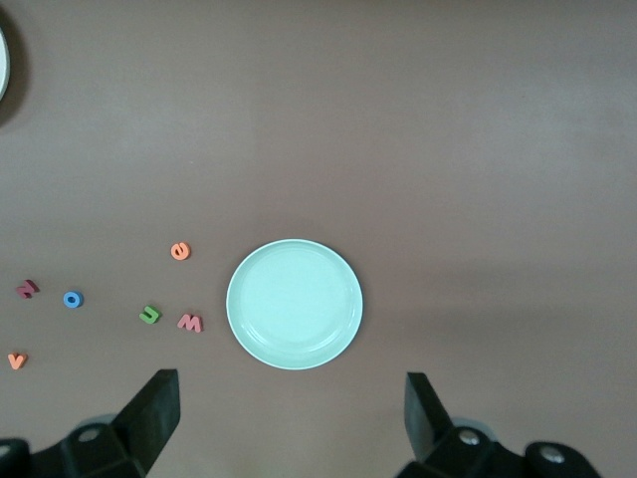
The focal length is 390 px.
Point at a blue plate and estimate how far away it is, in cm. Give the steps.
Position in the image: (295, 296)
Edge pixels: (226, 304), (361, 304)
Span in the image = 361 - 226 = 135 px
Physical span ≈ 19.8 cm
Distance = focal length × physical span / span in the image = 390 × 19.8 / 135 = 57.2 cm
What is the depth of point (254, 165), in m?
0.555
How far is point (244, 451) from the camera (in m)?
0.626
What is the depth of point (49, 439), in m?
0.625
